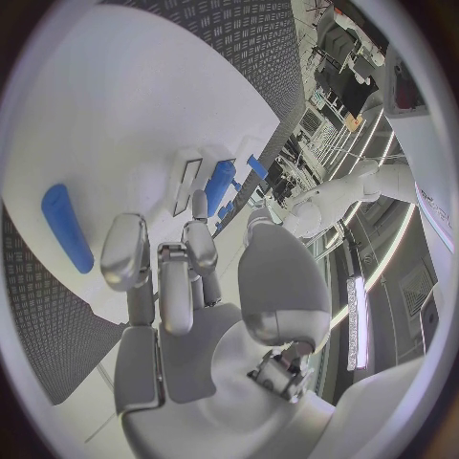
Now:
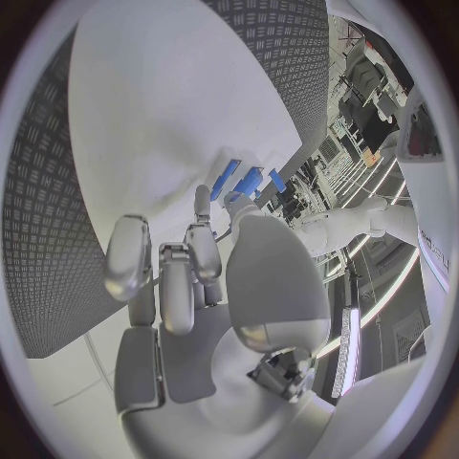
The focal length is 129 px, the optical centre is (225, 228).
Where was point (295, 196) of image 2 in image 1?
[283, 176]
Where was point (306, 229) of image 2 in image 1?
[299, 211]
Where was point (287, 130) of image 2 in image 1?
[259, 110]
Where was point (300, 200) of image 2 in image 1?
[289, 179]
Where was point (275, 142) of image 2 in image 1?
[247, 127]
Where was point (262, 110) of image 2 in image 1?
[219, 94]
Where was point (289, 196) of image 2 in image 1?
[277, 177]
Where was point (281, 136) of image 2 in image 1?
[253, 118]
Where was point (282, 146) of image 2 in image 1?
[257, 130]
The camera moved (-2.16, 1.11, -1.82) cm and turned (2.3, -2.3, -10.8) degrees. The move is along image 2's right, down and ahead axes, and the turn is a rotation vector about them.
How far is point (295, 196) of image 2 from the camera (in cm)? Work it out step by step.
Same point in image 1: (283, 176)
Lens distortion: too large to triangulate
Depth ≈ 141.6 cm
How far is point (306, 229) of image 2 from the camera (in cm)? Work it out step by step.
Same point in image 1: (299, 211)
Lens distortion: too large to triangulate
Depth ≈ 33.5 cm
